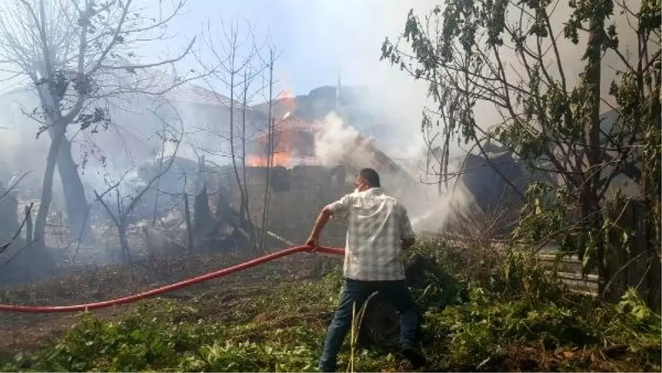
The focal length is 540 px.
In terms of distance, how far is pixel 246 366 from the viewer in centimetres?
462

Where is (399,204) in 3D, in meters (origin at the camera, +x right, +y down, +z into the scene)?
(0.64, 0.17, 4.97)

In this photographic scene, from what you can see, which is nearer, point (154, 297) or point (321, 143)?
point (154, 297)

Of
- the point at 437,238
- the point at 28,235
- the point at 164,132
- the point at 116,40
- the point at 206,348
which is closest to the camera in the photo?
the point at 206,348

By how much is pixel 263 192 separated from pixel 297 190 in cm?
116

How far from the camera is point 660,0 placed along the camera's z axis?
4.52 m

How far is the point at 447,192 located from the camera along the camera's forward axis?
457 inches

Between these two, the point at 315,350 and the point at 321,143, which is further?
the point at 321,143

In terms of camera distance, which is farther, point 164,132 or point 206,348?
point 164,132

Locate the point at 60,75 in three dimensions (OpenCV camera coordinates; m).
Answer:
(-6.92, -2.85, 13.73)

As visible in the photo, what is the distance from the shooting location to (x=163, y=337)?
216 inches

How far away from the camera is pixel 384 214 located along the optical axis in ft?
16.0

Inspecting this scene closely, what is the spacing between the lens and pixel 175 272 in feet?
38.4

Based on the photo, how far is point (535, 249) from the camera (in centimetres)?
575

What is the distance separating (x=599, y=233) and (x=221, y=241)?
12.3 metres

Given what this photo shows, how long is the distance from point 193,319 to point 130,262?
23.0 feet

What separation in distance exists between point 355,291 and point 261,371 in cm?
104

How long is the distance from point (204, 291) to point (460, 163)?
6405 mm

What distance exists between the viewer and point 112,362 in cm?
488

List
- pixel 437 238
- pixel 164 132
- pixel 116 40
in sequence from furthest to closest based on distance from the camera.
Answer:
pixel 164 132 > pixel 116 40 > pixel 437 238

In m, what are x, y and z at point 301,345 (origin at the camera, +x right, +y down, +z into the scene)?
(-0.29, 1.56, 5.26)

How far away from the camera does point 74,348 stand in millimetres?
5125

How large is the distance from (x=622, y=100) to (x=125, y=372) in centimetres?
506
